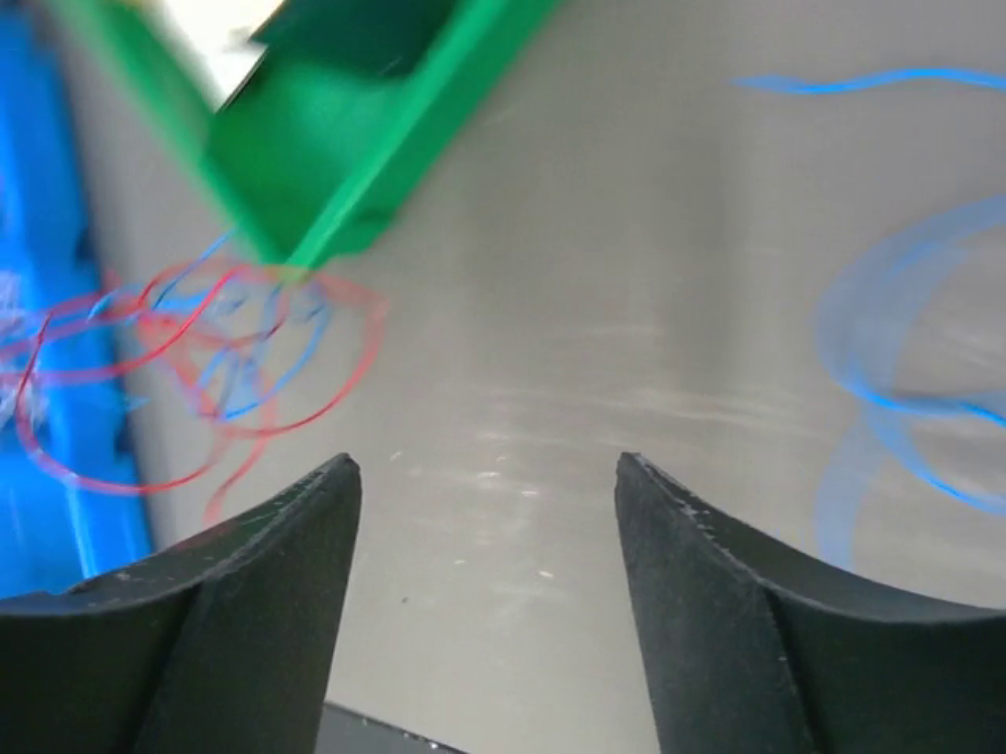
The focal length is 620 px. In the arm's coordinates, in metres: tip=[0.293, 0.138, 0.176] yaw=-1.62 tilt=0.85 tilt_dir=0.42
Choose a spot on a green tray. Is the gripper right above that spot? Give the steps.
Green tray: pixel (312, 157)
Going straight down, the gripper lands at: (648, 384)
Gap right in the picture ≈ -0.198 m
Gap up in the picture ≈ 0.119 m
Picture right, in the arm's axes = (cos(yaw), sin(yaw)) = (cos(-1.62), sin(-1.62)) = (-0.049, -0.999)
Picture up, in the arm's axes = (-sin(yaw), cos(yaw)) = (0.999, -0.049)
Move = gap right × picture right + gap up × picture up = -0.198 × (-0.049, -0.999) + 0.119 × (0.999, -0.049) = (0.129, 0.192) m
New position = tip + move = (0.293, 0.138) + (0.129, 0.192) = (0.422, 0.330) m
Length of the move = √(0.129² + 0.192²) = 0.231 m
Lined up (within 0.02 m)? 0.231 ≥ 0.02, so no
